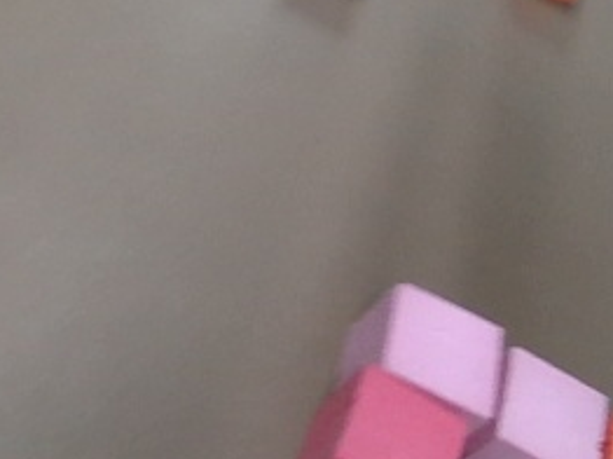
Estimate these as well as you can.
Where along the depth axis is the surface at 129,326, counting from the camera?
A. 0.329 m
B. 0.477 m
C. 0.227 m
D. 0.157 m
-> B.
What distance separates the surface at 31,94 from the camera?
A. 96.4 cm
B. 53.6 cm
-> B.
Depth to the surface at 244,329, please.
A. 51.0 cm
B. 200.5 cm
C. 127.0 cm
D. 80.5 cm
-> A.
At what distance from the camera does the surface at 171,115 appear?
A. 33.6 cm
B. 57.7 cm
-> B.
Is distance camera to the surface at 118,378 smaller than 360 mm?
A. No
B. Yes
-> A.
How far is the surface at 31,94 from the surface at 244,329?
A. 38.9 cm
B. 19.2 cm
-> B.
